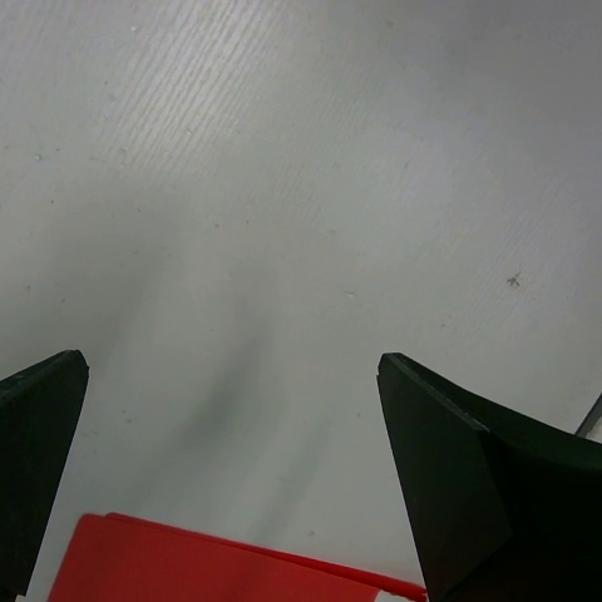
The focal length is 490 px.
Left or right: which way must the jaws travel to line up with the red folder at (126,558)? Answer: Left!
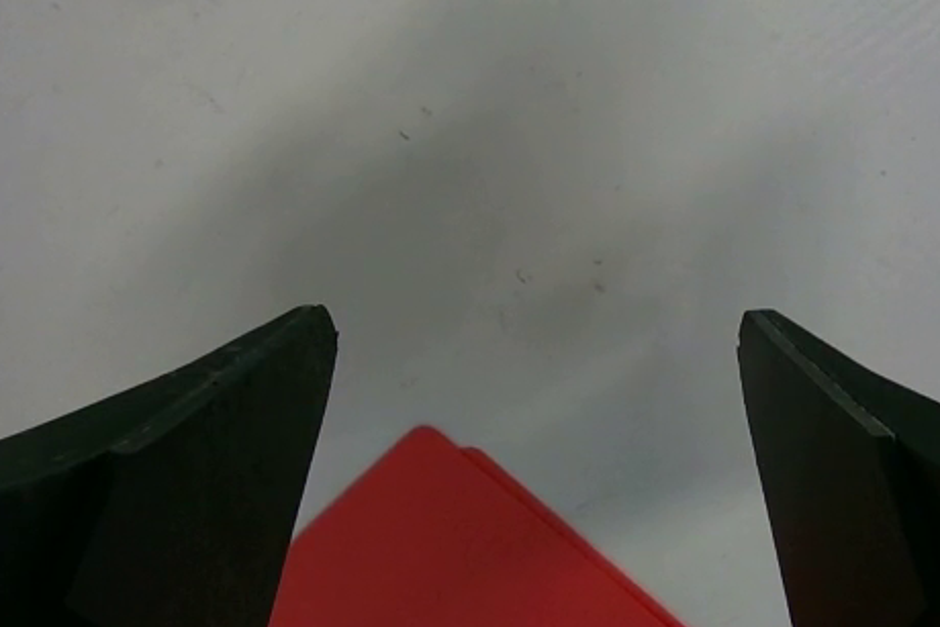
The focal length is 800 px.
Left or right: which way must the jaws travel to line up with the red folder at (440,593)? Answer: Left!
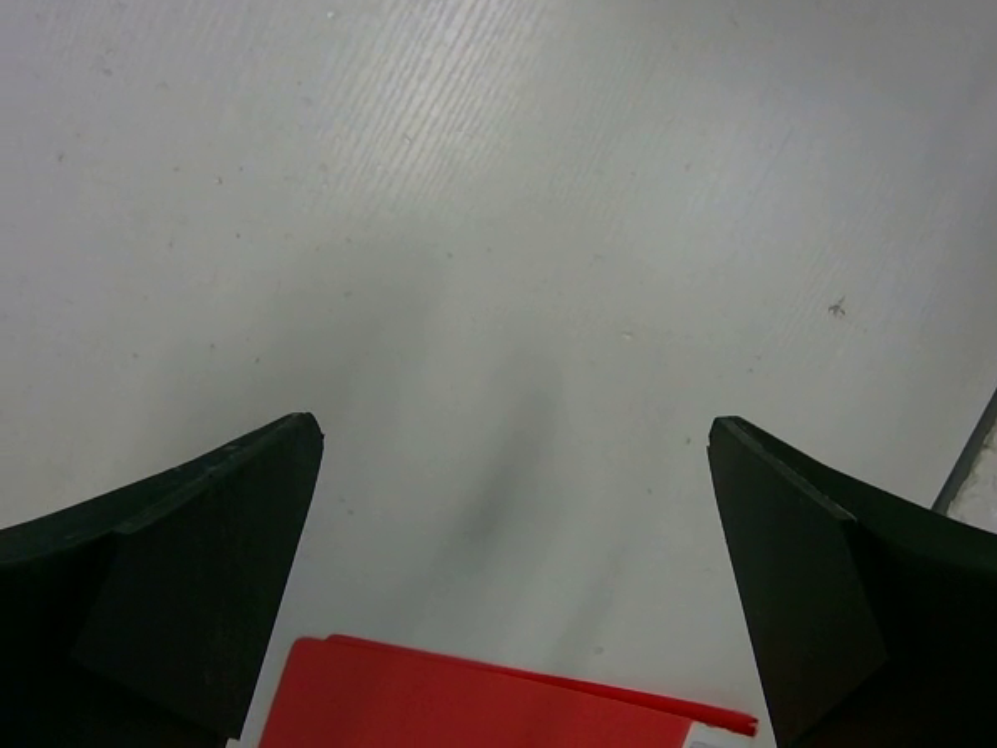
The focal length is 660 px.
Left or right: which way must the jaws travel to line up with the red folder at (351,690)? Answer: Left!
